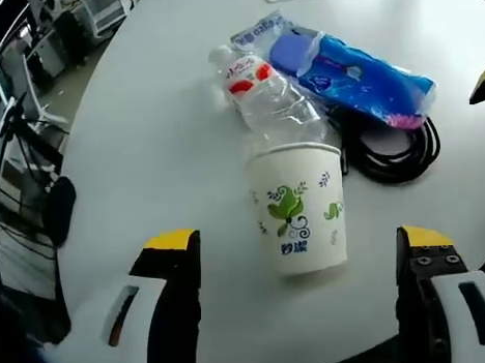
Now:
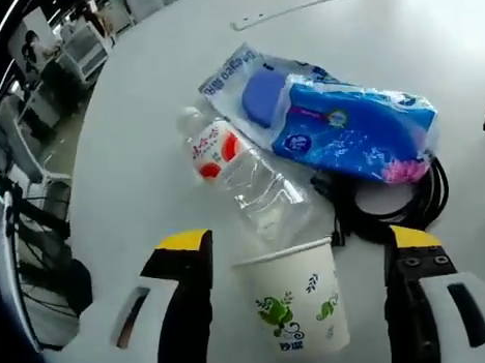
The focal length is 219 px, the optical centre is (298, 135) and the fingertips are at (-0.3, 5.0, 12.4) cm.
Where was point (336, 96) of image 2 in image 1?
[356, 54]
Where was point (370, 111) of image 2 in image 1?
[381, 71]
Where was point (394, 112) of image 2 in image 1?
[400, 75]
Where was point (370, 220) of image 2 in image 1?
[372, 158]
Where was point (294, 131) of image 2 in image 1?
[317, 73]
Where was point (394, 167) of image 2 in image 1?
[396, 116]
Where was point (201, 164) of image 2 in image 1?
[233, 82]
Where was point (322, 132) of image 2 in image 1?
[341, 79]
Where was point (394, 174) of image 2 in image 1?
[396, 121]
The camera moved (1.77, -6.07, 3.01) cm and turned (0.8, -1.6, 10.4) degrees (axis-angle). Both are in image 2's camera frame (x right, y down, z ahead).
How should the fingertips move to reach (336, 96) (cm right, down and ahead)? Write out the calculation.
Match in image 1: (356, 54)
Lens distortion: too large to triangulate
Estimated depth ≈ 18.4 cm
Right of the camera = (x - centre x) · depth / focal length = (336 - 298) · 18.4 / 219 = 3.2 cm
Down from the camera = (y - centre y) · depth / focal length = (96 - 135) · 18.4 / 219 = -3.3 cm
From the fingertips = (right, down, depth) - fingertips = (3.2, -3.3, 18.4) - (-0.3, 5.0, 12.4) = (3.5, -8.3, 6.0) cm
Between the fingers? no
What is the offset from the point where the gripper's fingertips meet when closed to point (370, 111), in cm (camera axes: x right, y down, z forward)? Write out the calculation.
Match in image 1: (381, 71)
Lens distortion: too large to triangulate
Estimated depth ≈ 18.3 cm
Right of the camera ≈ 6.3 cm
Down from the camera ≈ -2.1 cm
From the fingertips = (right, down, depth) - fingertips = (6.3, -2.1, 18.3) - (-0.3, 5.0, 12.4) = (6.6, -7.1, 5.9) cm
Between the fingers? no
